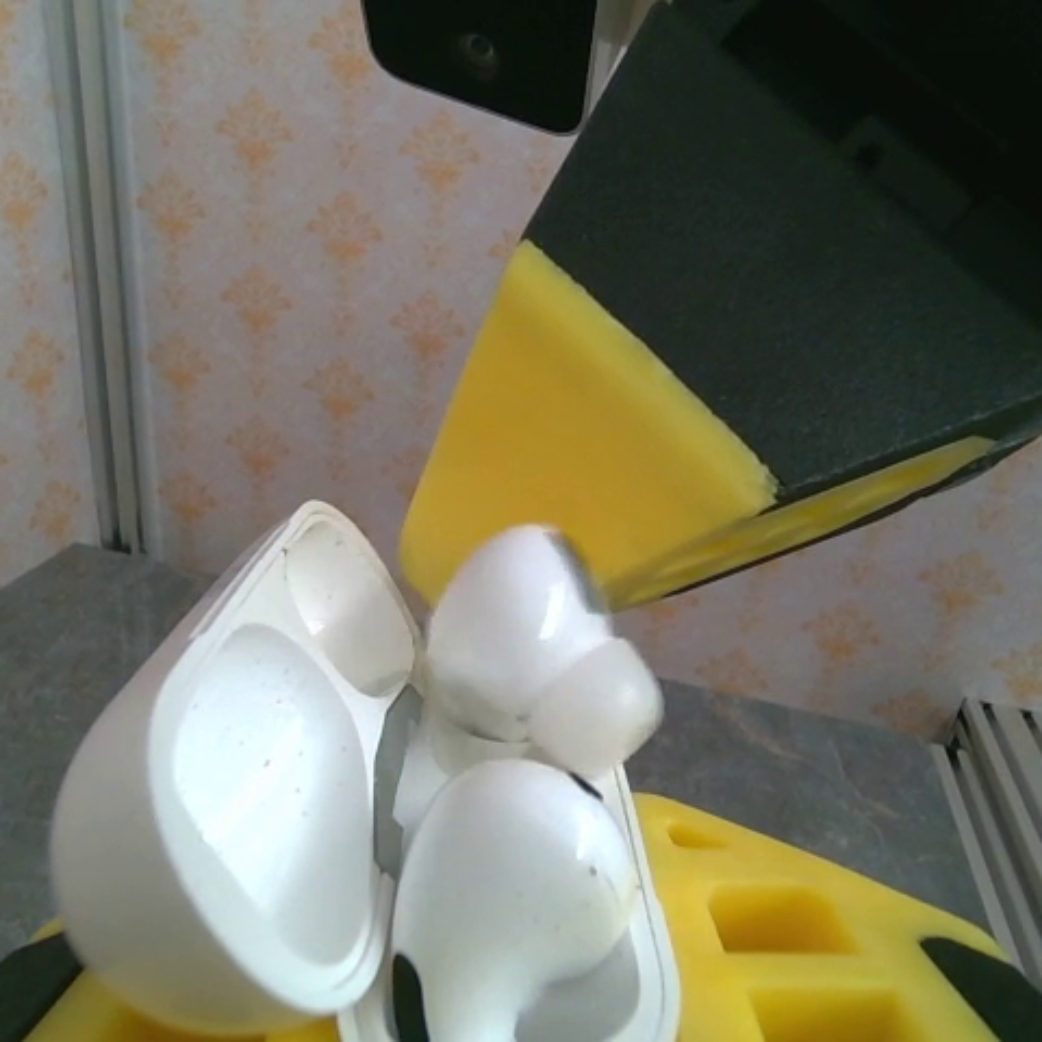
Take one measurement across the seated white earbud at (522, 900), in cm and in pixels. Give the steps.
True span ~ 1.5 cm
Opposite edges: (396, 900), (637, 900)
Apparent span = 637 - 396 = 241 px
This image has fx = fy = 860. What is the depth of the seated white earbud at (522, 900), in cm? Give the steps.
Depth = focal length * true span / apparent span = 860 * 1.5 / 241 = 5.4 cm
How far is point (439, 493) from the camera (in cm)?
9.2
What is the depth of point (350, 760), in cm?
6.2
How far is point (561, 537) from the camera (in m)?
0.083
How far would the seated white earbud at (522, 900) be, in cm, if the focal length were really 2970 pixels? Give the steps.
Depth = focal length * true span / apparent span = 2970 * 1.5 / 241 = 18.5 cm
